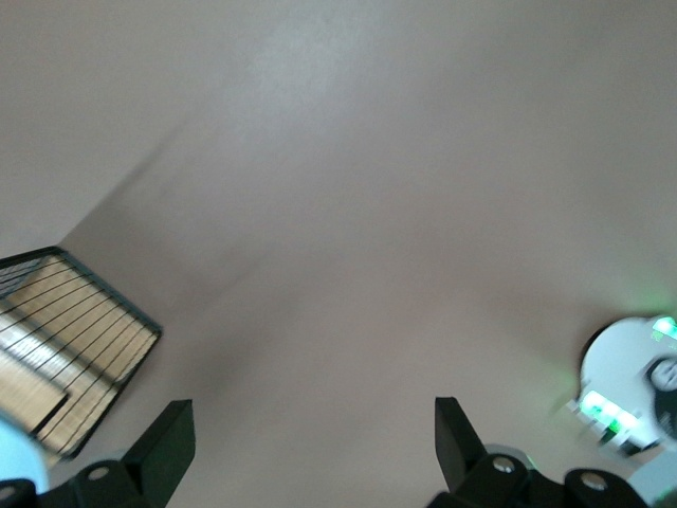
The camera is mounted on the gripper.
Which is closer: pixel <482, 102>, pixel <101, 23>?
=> pixel <101, 23>
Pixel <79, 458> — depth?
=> about 52.3 centimeters
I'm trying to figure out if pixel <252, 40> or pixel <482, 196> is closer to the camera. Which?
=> pixel <252, 40>
